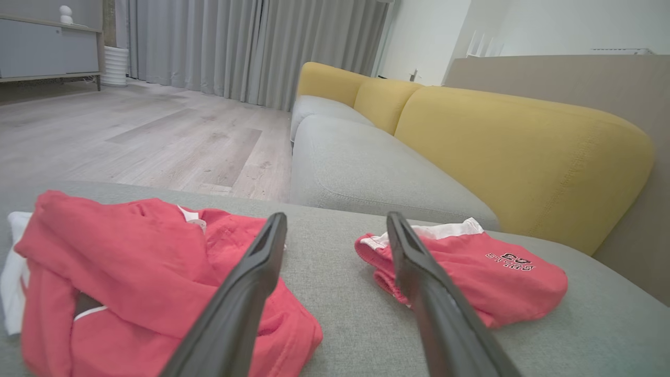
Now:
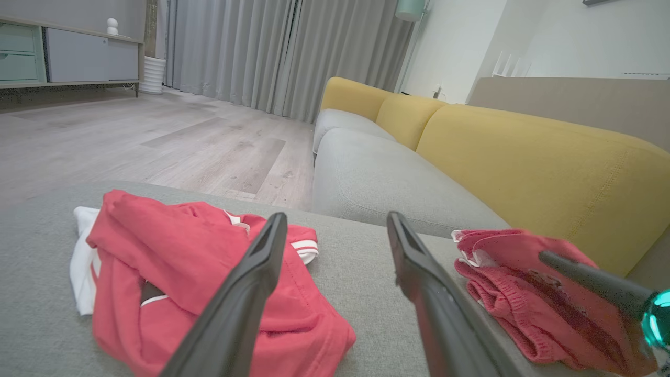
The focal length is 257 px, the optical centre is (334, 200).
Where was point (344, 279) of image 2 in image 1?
[315, 271]
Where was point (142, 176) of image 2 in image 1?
[107, 174]
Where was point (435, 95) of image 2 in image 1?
[412, 78]
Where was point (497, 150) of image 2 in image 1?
[472, 130]
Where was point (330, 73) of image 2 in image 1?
[305, 58]
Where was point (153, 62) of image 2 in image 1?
[114, 52]
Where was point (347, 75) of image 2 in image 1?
[322, 60]
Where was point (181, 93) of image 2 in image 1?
[147, 85]
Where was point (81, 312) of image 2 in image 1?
[10, 331]
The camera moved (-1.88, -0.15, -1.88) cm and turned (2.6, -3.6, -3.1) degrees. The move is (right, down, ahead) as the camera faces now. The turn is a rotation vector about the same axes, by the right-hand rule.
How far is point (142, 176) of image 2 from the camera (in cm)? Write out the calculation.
Match in image 1: (107, 174)
Lens distortion: too large to triangulate
Depth by eye ≈ 108.7 cm
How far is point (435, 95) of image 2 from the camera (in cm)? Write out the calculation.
Match in image 1: (412, 78)
Lens distortion: small
Without the rotation = (412, 78) rotated by (-2.6, 3.6, 3.1) degrees = (434, 94)
Shift in x = 434 - 435 = -1 px, too small to triangulate
Depth by eye ≈ 218.9 cm
